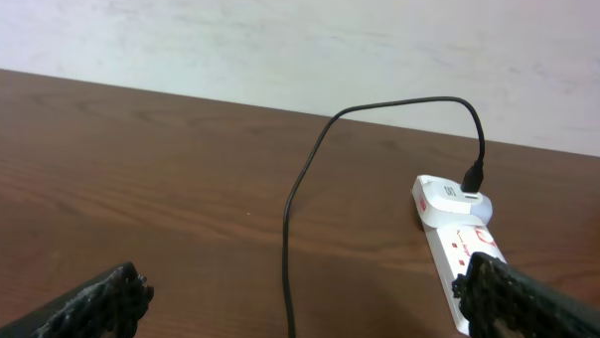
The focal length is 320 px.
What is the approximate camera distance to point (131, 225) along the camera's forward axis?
333mm

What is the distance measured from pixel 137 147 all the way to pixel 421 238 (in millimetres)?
398

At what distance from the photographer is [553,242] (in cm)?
38.2

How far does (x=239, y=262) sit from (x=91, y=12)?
550mm

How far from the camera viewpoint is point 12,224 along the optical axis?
31.7cm

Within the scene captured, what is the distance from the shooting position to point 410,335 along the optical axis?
0.264 m

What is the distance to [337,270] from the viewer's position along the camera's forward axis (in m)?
0.312

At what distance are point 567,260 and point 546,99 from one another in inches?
12.87

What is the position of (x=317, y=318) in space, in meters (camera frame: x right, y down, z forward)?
(0.014, 0.125, 0.268)

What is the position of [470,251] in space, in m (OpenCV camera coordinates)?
(0.165, 0.080, 0.314)

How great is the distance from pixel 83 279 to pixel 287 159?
285mm

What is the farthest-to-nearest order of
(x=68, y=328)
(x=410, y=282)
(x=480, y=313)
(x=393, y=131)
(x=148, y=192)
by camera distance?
(x=393, y=131) > (x=148, y=192) > (x=410, y=282) > (x=480, y=313) > (x=68, y=328)

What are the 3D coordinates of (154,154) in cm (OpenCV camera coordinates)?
(-20.5, -2.0, 44.9)

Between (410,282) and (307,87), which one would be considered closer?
(410,282)

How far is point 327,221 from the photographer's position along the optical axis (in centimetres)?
37.1

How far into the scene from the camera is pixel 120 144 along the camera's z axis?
46.2cm

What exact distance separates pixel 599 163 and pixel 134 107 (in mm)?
833

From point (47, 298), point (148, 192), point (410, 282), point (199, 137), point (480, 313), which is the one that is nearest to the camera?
point (480, 313)

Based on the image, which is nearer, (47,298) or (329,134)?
(47,298)

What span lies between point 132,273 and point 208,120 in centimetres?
49.7

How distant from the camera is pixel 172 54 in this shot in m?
0.590

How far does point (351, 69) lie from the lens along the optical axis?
0.570 m

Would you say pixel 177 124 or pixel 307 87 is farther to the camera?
pixel 307 87
